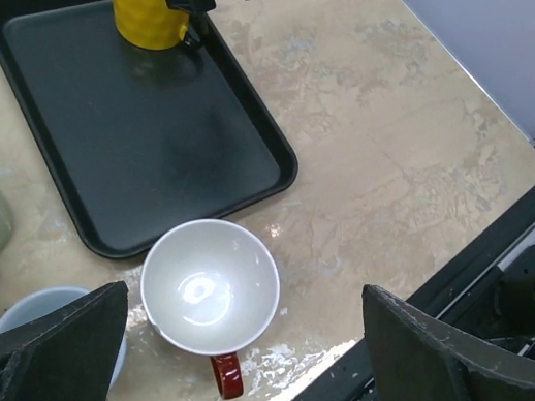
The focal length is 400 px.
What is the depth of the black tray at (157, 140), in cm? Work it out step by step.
Physical size: about 24.1 cm
Edges: (36, 139), (229, 50)
Apparent size = sqrt((229 - 36)^2 + (139 - 50)^2) = 213 px
Distance = focal length * physical size / apparent size = 400 * 24.1 / 213 = 45.3 cm
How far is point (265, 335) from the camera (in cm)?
39.9
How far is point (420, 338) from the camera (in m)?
0.10
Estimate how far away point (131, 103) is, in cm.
45.5
